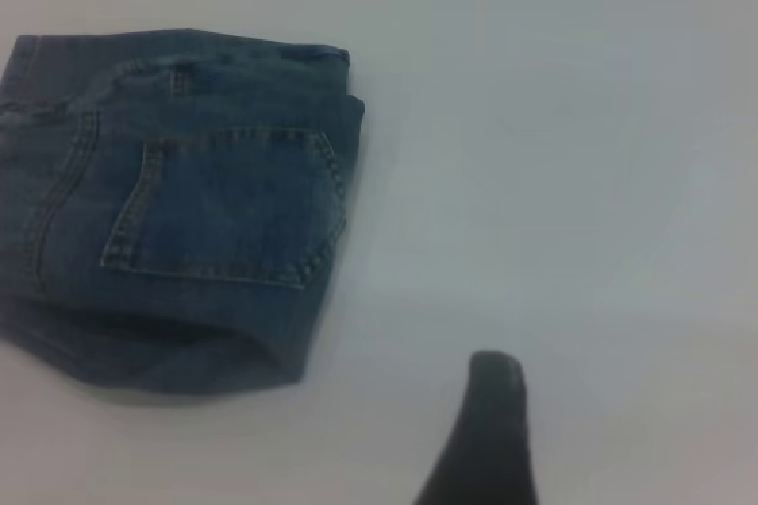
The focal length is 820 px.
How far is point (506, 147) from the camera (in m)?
0.598
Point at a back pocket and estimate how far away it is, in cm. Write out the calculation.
Position in the image: (238, 204)
Opposite edges: (132, 193), (343, 212)
Apparent size = √((343 − 132)² + (212 − 193)²) = 212 px
Actual size ≈ 12.8 cm
Depth = focal length × actual size / apparent size = 820 × 12.8 / 212 = 49.5 cm
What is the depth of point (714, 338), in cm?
49.8
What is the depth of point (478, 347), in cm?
49.2
